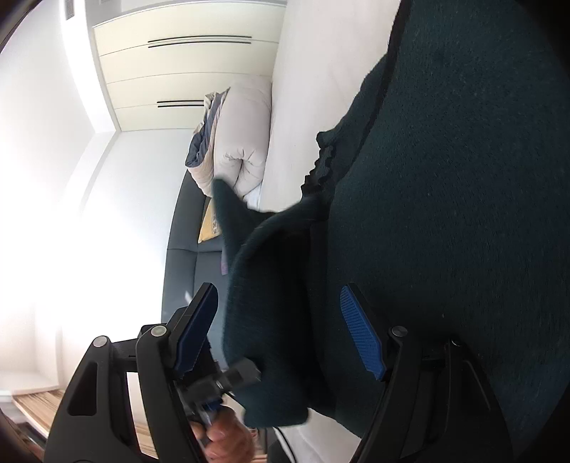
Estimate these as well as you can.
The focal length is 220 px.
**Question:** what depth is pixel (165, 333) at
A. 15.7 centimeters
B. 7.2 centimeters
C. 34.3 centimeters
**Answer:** B

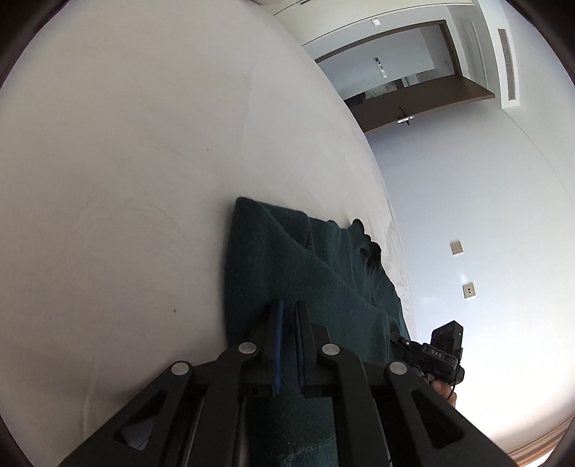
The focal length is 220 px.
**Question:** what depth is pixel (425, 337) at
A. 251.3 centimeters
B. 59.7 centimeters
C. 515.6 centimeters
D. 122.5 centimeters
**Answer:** D

